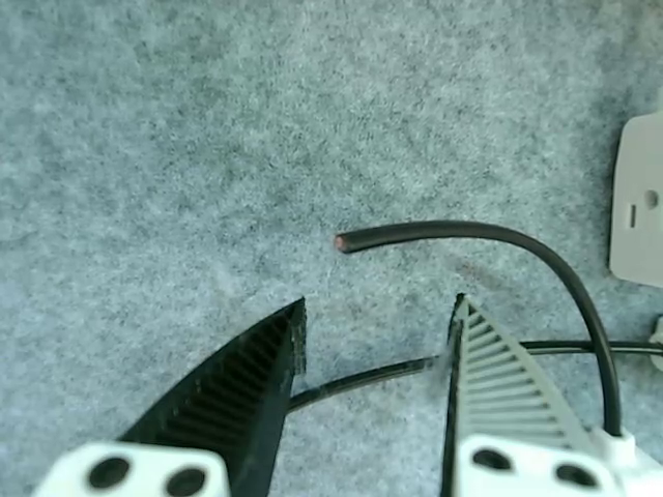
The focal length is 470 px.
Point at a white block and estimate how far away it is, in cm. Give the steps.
Location: (638, 202)
Opposite edges: (636, 117), (636, 282)
Apparent size = 282 - 117 = 165 px
Physical size ≈ 4.8 cm
Distance from the camera = focal length × physical size / apparent size = 470 × 4.8 / 165 = 13.7 cm
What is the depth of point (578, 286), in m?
0.122
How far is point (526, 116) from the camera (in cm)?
13.9
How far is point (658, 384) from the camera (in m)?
0.156
